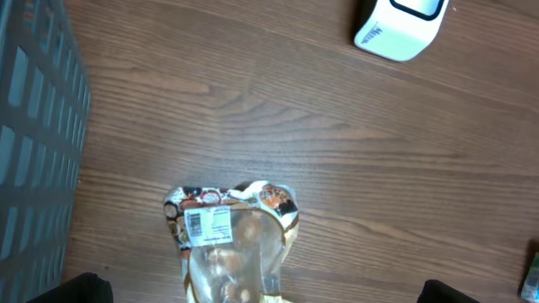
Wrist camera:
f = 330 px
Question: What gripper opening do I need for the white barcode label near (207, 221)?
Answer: 1.9 in

